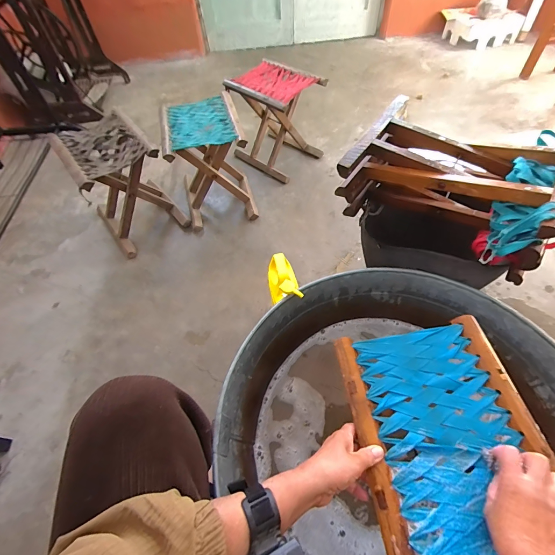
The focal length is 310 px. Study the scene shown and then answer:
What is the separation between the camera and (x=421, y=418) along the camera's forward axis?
45.5 cm

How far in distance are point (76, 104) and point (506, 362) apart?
1.818 metres

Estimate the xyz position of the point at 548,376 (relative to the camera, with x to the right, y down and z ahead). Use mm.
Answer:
(521, 189, 596)

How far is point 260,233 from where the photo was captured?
1.077 meters

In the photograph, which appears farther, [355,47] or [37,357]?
[355,47]

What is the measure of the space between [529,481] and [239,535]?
33.5 cm

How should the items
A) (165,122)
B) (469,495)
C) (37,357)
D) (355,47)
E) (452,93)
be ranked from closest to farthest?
(469,495) < (37,357) < (165,122) < (452,93) < (355,47)

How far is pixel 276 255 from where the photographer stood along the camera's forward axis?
0.737 metres

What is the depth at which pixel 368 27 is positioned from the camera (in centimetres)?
201.5

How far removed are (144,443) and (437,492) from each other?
1.210 ft

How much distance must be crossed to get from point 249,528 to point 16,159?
1.413 meters

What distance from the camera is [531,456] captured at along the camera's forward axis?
15.06 inches

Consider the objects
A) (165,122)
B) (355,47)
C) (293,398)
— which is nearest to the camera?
(293,398)

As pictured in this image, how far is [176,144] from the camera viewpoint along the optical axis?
2.911 ft

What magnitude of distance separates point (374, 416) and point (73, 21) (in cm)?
196.4

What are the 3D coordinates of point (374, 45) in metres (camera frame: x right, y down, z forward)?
(0.599, -1.439, 1.926)

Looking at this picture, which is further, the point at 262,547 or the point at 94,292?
the point at 94,292

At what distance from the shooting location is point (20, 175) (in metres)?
1.060

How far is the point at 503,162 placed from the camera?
61.1 cm

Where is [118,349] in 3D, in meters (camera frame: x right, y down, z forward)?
(-0.443, 0.202, 0.866)

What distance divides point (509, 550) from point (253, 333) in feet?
1.491

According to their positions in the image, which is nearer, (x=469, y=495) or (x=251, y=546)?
(x=251, y=546)

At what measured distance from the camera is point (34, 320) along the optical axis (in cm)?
95.3
